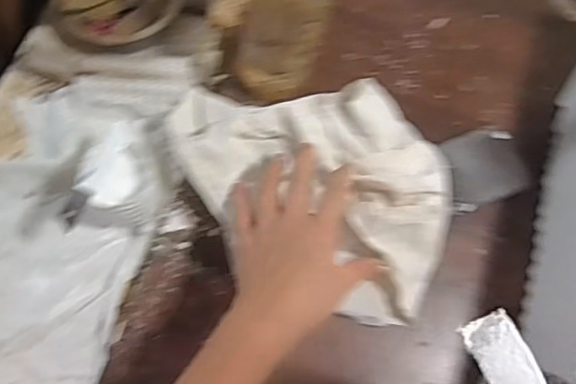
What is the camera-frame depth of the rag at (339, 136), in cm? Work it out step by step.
Edges: (188, 91), (432, 278)
Physical size parallel to the image plane ≈ 29.0 cm
Apparent size = √((432 − 188)² + (278 − 91)²) = 307 px
Focal length ≈ 550 px
Depth = focal length × physical size ÷ apparent size = 550 × 29.0 ÷ 307 = 52.0 cm
